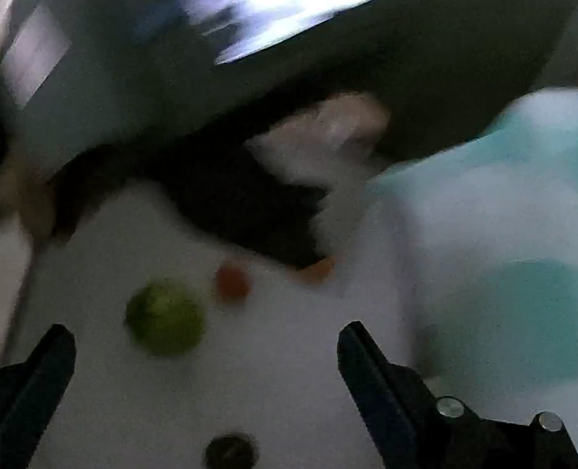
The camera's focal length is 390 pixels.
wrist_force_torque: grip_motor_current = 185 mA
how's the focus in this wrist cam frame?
The whole scene is quite blurry.
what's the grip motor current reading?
185 mA
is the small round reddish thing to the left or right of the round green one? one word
Right
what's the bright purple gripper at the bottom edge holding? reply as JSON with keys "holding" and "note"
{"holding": null, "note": "the gripper is black, not purple, and nothing is between its fingers"}
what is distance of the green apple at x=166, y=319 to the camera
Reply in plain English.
The range from the camera to the green apple at x=166, y=319 is 0.305 m.
